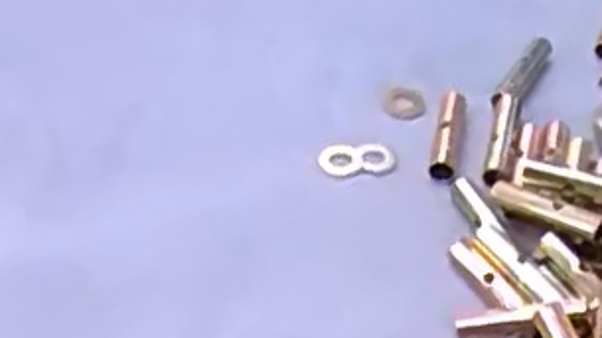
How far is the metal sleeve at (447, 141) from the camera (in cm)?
41.8
